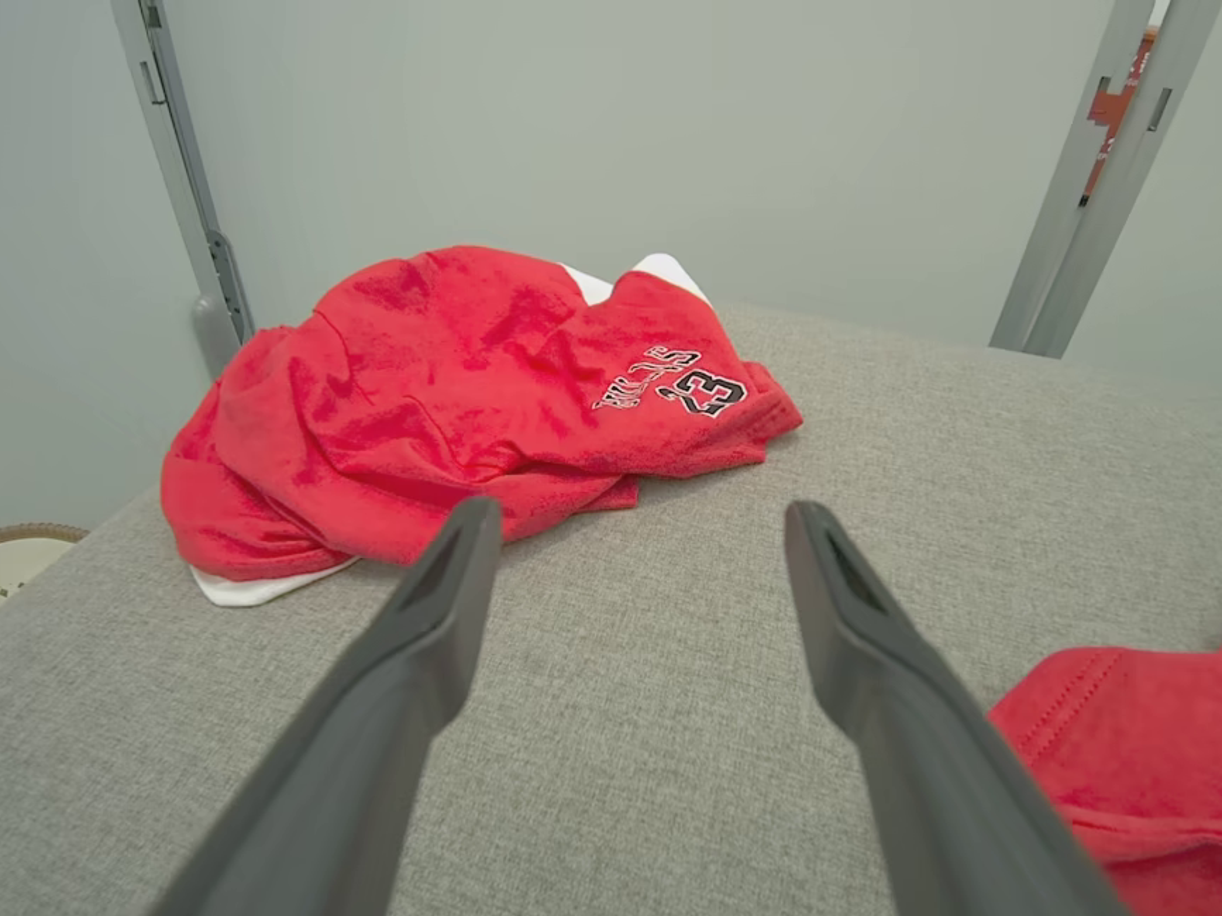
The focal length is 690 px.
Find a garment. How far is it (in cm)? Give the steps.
Position in the image: (505, 378)
Edges: (163, 470), (724, 333)
Span in the image = √((724 − 163)² + (470 − 333)²) = 577 px
True span ≈ 24.2 cm
Distance from the camera = focal length × true span ÷ span in the image = 690 × 24.2 ÷ 577 = 28.9 cm
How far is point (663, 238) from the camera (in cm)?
73.4
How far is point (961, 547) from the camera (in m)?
0.259
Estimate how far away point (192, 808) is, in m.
0.184
